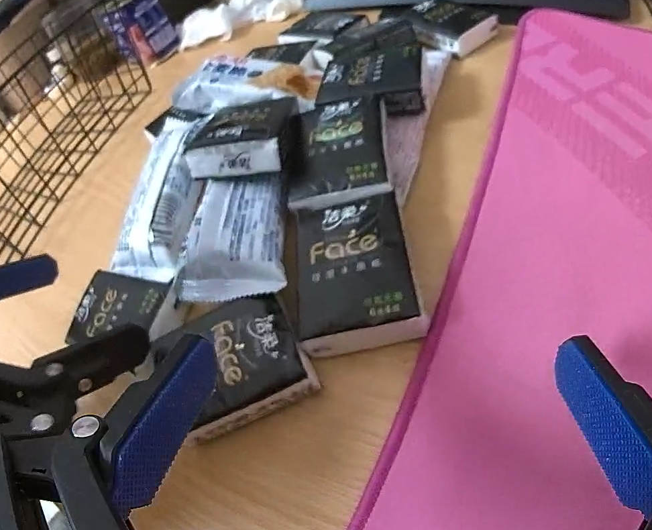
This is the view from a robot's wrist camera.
Camera-to-point (x=516, y=192) range?
A: 38.2 cm
B: 82.8 cm
C: 17.6 cm
C
Judging by depth only, is point (x=288, y=329) nearer to the viewer than point (x=292, y=251)?
A: No
B: Yes
B
What's the 3D distance point (x=288, y=329) to point (x=398, y=74)?
A: 21.5 cm
B: 14.6 cm
B
